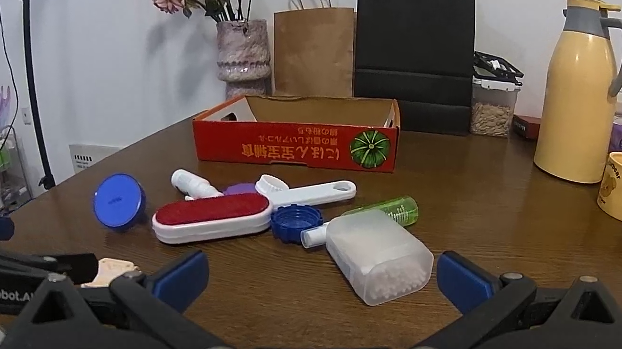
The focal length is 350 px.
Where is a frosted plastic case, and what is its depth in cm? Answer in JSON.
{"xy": [384, 263], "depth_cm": 25.4}
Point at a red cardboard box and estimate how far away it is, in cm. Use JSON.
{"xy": [313, 131], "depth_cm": 50.8}
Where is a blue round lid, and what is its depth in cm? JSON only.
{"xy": [120, 197], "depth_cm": 35.4}
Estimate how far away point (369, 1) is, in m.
0.672
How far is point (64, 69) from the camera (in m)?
1.068
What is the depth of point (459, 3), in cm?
62.0
